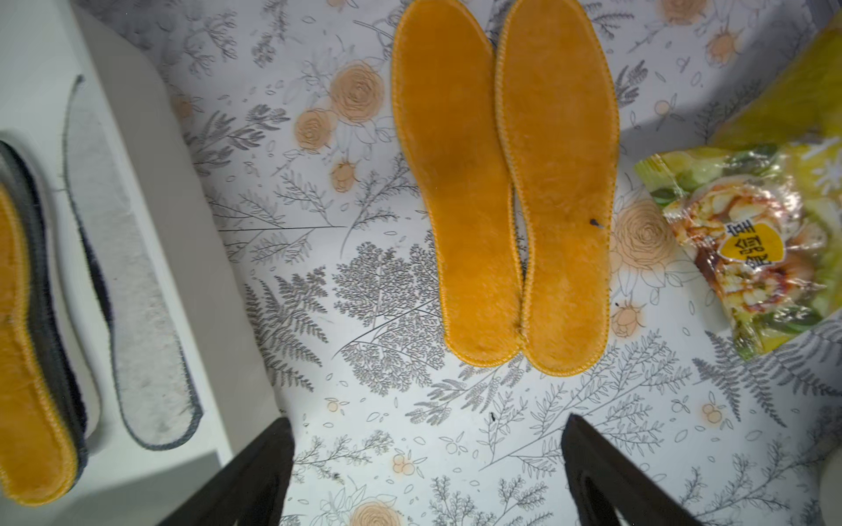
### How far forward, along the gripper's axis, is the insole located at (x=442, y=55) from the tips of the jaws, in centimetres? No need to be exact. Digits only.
18

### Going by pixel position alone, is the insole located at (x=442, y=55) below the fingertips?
no

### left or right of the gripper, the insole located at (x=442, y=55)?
right

